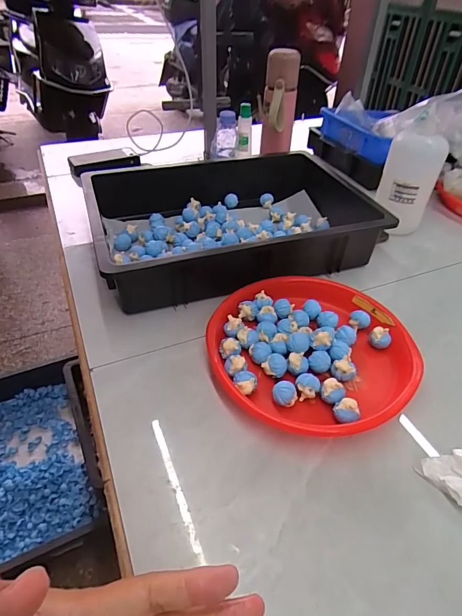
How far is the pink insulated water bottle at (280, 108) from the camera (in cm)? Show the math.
Edge pixels: (285, 48), (274, 154)
Real size ≈ 22.0 cm
Apparent size = √((285 - 274)² + (154 - 48)²) = 107 px
Focal length ≈ 390 px
Depth = focal length × real size / apparent size = 390 × 22.0 / 107 = 80.2 cm
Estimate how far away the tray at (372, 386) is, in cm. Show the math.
Edge pixels: (207, 356), (422, 357)
Real size ≈ 27.6 cm
Apparent size = √((422 - 207)² + (357 - 356)²) = 215 px
Depth = focal length × real size / apparent size = 390 × 27.6 / 215 = 50.1 cm
